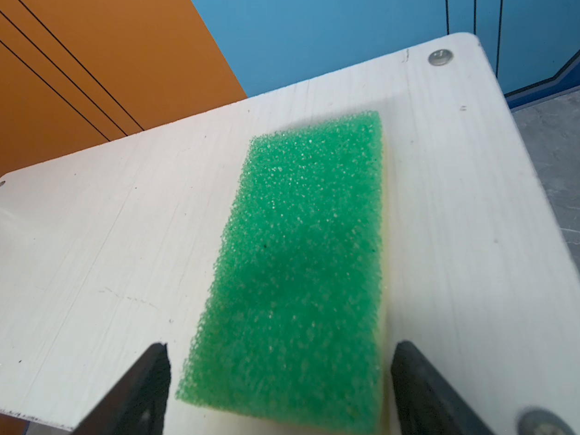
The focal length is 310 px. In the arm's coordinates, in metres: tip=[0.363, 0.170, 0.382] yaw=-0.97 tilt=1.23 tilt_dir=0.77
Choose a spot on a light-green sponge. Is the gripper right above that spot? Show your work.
Light-green sponge: pixel (299, 271)
Spot straight below the gripper: (284, 360)
Gap right in the image: about 0.005 m
Gap up in the image: about 0.025 m
Image right, in the arm's axes = (cos(yaw), sin(yaw)) = (cos(-0.97), sin(-0.97)) = (0.565, -0.825)
Image up, in the arm's axes = (-sin(yaw), cos(yaw)) = (0.825, 0.565)
Move = gap right * image right + gap up * image up = 0.005 * (0.565, -0.825) + 0.025 * (0.825, 0.565) = (0.023, 0.010) m
Target = tip + move = (0.363, 0.170) + (0.023, 0.010) = (0.386, 0.180) m
Distance to move = sqrt(0.023^2 + 0.010^2) = 0.025 m
Lined up (within 0.02 m)? 0.025 >= 0.02, so no
